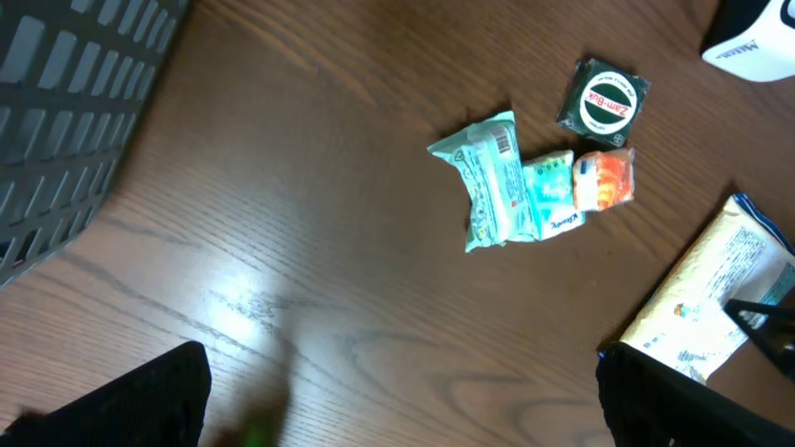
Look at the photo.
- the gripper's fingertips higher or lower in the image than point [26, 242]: lower
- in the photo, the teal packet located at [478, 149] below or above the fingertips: above
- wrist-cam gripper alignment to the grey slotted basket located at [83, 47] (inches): left by 6.2 / up by 2.5
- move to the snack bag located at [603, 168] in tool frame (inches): right by 7.1 / down by 1.6 / forward by 10.7
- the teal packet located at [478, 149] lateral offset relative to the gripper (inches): right by 2.6
